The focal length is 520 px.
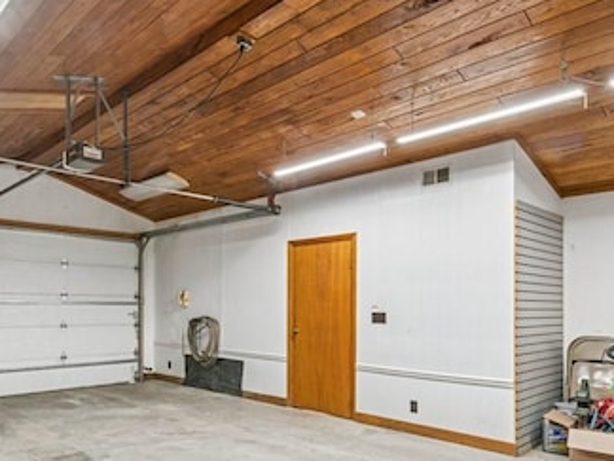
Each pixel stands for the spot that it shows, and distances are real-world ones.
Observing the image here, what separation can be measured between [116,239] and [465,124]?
6.36 metres

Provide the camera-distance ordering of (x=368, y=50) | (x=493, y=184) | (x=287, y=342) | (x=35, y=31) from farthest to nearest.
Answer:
(x=287, y=342) > (x=493, y=184) > (x=368, y=50) > (x=35, y=31)

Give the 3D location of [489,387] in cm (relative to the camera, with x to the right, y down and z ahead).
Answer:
(170, 154, 531)

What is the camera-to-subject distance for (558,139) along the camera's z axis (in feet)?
17.8

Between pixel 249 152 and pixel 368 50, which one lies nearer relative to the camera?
pixel 368 50

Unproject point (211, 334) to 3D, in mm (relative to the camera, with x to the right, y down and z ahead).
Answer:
(-1529, 1662, 7989)

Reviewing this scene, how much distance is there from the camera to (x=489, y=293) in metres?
5.46

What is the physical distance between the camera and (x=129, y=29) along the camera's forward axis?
3367mm

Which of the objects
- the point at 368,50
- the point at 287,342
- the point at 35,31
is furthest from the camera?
the point at 287,342

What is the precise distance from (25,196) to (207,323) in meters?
3.48

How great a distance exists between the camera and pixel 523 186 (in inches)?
222

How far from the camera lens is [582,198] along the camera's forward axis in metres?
6.37

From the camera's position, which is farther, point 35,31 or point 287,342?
point 287,342

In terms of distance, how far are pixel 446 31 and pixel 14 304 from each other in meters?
6.70

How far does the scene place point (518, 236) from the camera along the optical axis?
5.46 meters

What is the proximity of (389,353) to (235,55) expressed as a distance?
12.2 feet

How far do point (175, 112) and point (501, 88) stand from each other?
8.82 ft

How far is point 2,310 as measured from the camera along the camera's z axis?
6.98m

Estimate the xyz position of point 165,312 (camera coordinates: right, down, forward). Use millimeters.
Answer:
(-2543, 1465, 8933)

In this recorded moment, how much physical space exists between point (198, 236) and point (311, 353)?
118 inches

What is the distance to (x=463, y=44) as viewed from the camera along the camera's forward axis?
3866 millimetres

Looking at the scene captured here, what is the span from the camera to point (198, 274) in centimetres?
843
